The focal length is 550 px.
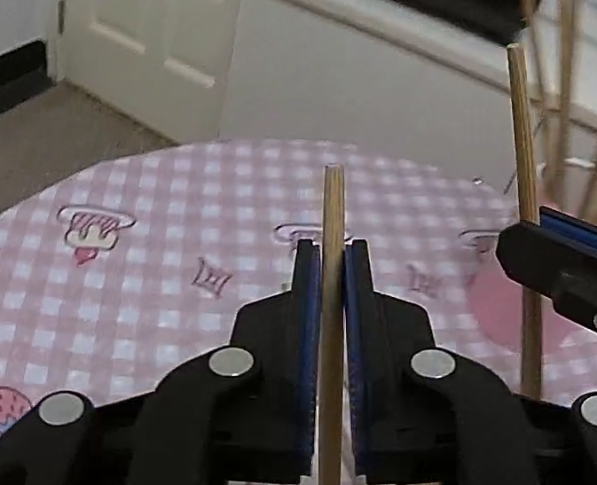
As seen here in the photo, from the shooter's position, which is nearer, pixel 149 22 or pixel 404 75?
pixel 404 75

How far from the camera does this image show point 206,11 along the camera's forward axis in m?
1.227

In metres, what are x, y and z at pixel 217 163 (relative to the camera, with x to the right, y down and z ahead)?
(-0.063, -0.061, 0.426)

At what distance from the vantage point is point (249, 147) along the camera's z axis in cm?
44.7

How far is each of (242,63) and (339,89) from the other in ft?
0.438

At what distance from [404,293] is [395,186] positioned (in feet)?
0.375

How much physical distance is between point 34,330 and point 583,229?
281mm

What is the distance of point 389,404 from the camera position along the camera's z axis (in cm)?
8.0

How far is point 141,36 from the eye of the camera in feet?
4.524

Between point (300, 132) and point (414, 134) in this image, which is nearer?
point (414, 134)

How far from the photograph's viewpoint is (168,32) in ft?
4.338

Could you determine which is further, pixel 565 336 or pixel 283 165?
pixel 283 165

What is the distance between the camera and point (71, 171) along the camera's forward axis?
1.371 meters

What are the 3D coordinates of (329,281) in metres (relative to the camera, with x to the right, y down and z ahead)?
(0.007, 0.009, 0.124)

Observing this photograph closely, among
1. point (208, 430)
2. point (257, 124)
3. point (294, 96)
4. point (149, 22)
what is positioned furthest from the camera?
point (149, 22)

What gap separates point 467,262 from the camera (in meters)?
0.396

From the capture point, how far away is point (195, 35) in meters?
1.284

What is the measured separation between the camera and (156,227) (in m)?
0.366

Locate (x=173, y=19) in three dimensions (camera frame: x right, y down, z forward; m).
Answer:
(-0.326, -0.554, 1.289)

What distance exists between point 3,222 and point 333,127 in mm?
411

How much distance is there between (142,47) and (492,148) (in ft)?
3.736

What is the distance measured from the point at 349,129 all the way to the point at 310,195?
240 millimetres

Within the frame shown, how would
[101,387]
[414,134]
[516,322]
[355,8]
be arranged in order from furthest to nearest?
[414,134] > [355,8] > [516,322] > [101,387]
